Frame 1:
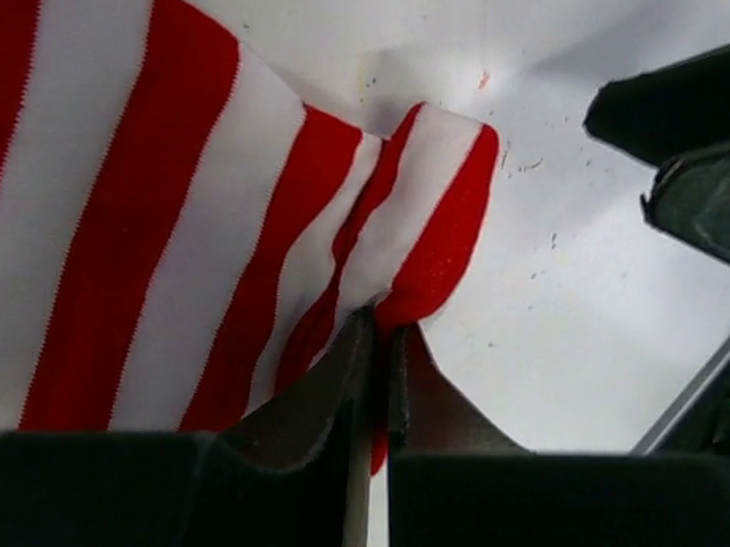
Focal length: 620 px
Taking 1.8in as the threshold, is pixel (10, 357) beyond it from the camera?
Yes.
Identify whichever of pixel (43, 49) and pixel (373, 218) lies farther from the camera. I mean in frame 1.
Pixel (373, 218).
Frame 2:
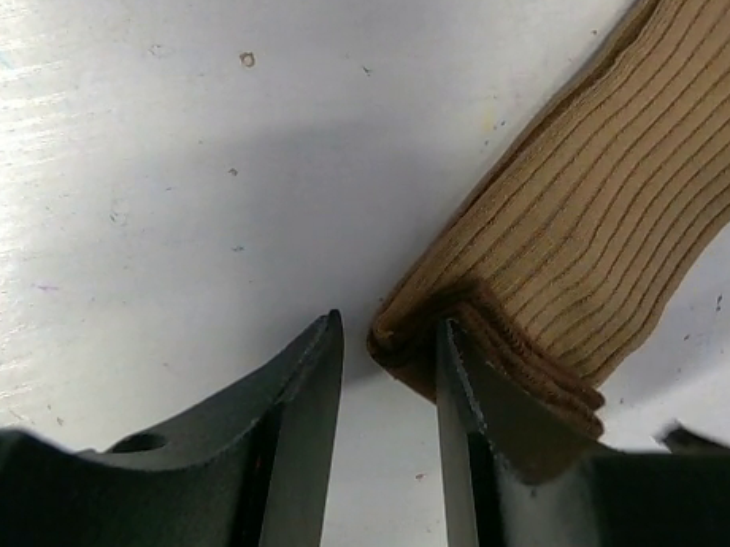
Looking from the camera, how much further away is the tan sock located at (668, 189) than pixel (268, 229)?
1.0in.
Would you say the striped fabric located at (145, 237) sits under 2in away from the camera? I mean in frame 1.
No.
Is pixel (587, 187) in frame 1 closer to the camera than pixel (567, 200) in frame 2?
No.
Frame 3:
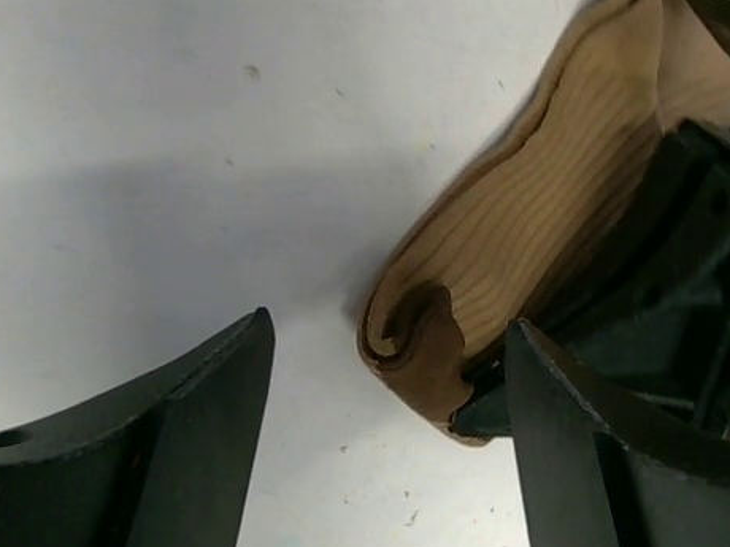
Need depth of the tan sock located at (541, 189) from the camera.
8.3in.
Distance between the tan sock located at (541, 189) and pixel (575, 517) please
5.8in.
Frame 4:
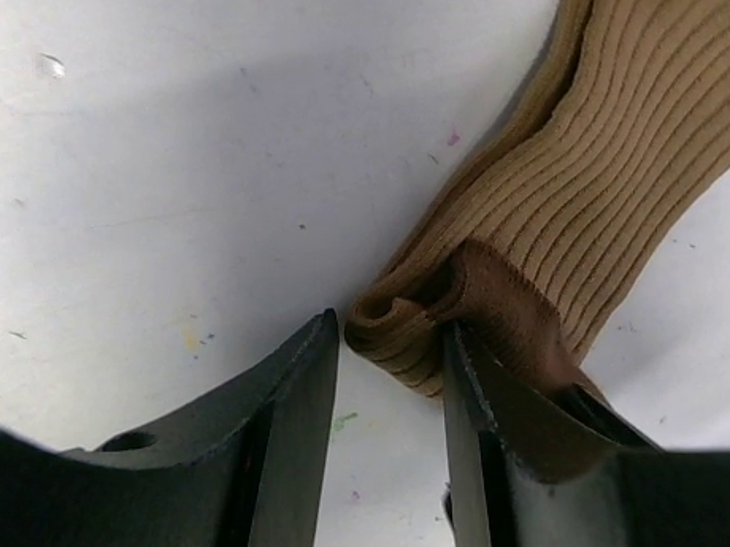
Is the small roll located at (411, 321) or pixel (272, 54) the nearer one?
Pixel (272, 54).
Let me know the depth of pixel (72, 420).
5.5in.
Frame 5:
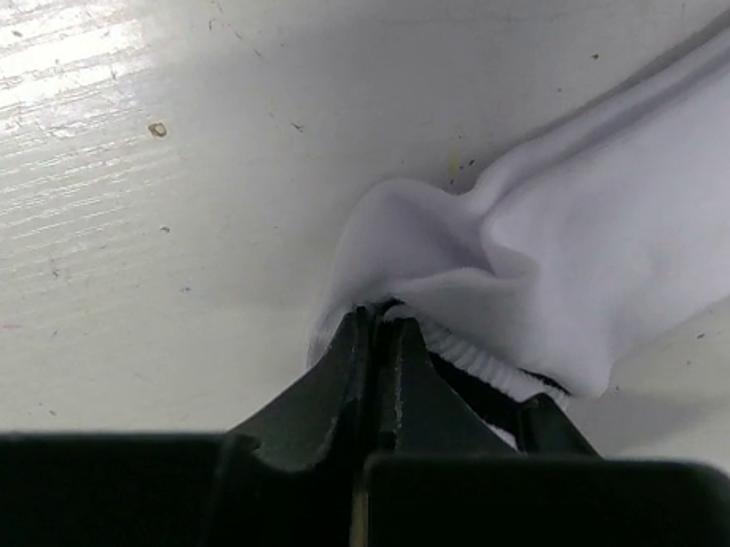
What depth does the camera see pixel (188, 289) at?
5.6in.
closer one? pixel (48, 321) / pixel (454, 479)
Pixel (454, 479).
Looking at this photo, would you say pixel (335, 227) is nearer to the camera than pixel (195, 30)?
No.
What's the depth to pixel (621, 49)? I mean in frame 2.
5.8in.
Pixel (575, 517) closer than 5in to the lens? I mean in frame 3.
Yes.
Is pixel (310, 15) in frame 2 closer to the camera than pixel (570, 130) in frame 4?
Yes.
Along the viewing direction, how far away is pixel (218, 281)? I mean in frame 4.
5.4in.
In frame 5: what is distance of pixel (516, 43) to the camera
4.4in.
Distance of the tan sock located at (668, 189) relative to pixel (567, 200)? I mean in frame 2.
1.3in.
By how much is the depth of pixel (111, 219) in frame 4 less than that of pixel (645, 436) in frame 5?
4.1in.
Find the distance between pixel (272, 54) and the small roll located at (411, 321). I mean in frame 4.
2.6in.
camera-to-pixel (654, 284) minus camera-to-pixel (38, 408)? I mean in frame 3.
1.0in.
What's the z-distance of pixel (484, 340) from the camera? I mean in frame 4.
5.9in.
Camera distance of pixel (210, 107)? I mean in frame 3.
5.9in.
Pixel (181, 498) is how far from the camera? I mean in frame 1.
1.3in.
